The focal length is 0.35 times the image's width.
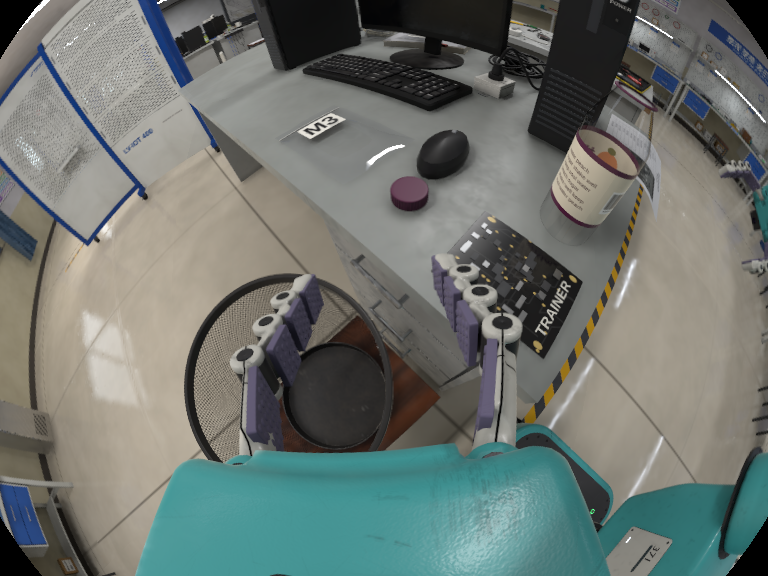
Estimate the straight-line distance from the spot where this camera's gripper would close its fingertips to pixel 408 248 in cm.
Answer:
13.7

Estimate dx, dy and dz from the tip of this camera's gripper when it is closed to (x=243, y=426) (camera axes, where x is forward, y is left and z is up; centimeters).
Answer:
(-8.5, 3.6, -3.8)

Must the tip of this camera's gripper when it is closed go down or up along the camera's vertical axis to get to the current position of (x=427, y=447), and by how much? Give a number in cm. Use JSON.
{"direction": "down", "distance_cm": 2.8}

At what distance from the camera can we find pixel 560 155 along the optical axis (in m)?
0.332

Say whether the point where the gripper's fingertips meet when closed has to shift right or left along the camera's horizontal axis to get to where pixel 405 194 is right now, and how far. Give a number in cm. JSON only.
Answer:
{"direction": "right", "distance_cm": 2.9}

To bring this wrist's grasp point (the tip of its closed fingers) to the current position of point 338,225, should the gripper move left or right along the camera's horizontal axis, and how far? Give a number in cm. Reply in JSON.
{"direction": "left", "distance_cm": 4.8}

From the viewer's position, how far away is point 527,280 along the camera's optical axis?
0.247 meters

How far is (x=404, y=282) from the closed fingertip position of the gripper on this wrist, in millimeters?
118

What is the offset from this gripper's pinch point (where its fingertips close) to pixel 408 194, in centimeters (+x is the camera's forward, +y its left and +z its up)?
(13.8, -3.3, 10.7)

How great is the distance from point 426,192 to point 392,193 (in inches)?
1.51

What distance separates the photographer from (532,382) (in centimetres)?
20.8

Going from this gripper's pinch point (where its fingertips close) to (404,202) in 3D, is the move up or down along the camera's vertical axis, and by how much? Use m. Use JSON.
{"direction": "up", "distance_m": 0.097}

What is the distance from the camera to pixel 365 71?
46.1cm

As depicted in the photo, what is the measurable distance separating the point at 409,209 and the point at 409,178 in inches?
1.60

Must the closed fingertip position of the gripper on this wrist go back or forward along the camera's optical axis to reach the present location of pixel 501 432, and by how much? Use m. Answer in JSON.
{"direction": "back", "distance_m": 0.091}

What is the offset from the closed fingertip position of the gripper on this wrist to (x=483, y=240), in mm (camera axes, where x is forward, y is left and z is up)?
(121, -111, 53)

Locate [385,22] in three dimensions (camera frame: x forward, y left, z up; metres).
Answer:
(0.474, -0.004, 0.715)

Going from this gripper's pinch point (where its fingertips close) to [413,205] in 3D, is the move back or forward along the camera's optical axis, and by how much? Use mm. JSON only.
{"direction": "forward", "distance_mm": 138}

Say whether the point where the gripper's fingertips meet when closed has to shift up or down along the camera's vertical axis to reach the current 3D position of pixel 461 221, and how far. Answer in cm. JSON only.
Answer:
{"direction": "up", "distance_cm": 7.7}
